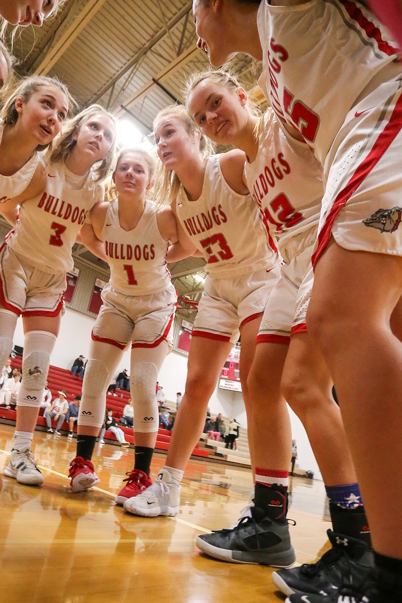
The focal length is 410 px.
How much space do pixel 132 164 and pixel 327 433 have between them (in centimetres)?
170

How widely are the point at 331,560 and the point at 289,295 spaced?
2.41 feet

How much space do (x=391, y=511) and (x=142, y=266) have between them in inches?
68.9

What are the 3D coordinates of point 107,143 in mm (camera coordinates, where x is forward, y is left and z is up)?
(2140, 481, 793)

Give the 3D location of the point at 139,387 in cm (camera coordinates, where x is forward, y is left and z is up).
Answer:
(195, 30, -43)

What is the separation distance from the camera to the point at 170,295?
2209 mm

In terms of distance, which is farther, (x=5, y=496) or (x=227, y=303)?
(x=227, y=303)

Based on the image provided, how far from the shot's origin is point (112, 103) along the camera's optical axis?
332 inches

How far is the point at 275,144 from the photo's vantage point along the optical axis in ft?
4.39

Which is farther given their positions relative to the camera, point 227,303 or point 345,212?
point 227,303

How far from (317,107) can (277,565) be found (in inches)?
45.7

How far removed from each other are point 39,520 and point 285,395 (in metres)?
0.76

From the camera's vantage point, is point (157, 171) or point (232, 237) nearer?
point (232, 237)

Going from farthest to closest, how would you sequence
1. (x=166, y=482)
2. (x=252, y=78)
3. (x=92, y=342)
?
(x=252, y=78), (x=92, y=342), (x=166, y=482)

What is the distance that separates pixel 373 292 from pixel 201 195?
136 centimetres

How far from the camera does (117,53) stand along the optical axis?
7.78 m

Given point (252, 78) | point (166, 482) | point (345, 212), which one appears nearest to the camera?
point (345, 212)

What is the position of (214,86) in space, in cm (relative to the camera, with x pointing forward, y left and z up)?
(163, -5, 80)

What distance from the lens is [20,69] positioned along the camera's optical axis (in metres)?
8.30

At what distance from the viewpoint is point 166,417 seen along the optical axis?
36.4 feet

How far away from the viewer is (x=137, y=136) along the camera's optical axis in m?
8.72

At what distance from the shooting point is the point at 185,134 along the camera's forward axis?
6.45 ft

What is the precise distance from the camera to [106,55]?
7.83 m
